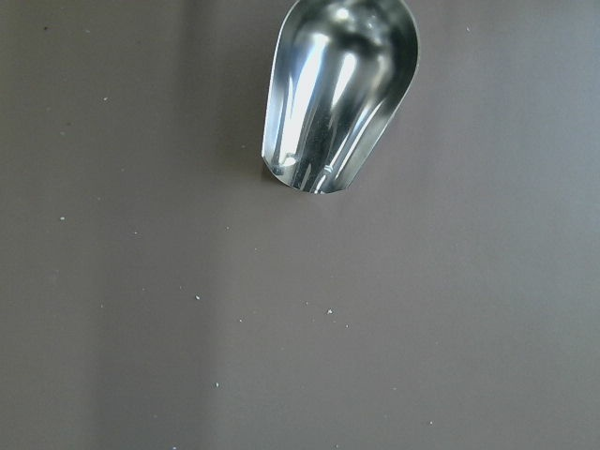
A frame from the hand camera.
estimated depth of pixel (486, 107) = 34 centimeters
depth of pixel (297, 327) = 34 centimeters
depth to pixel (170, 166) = 33 centimeters
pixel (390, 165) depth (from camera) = 33 centimeters
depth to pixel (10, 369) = 33 centimeters
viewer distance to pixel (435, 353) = 34 centimeters
